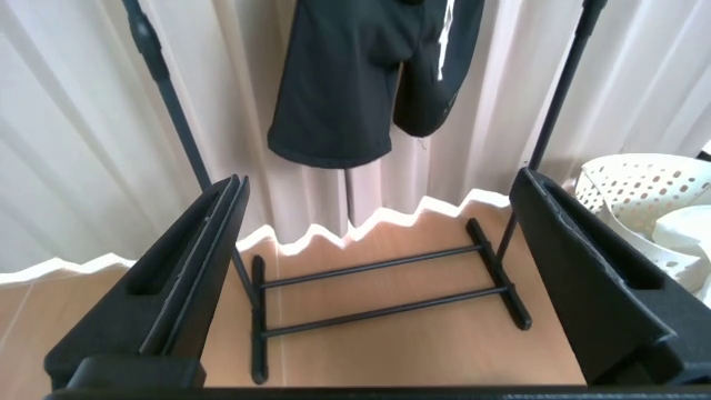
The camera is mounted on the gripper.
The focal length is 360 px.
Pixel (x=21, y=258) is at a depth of 120cm.
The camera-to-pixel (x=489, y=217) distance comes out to 134cm.
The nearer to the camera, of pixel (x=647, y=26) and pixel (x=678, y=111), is pixel (x=647, y=26).
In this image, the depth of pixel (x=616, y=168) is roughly 109cm.
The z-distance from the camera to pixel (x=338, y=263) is 124cm.
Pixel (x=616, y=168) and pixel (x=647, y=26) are 39cm apart.
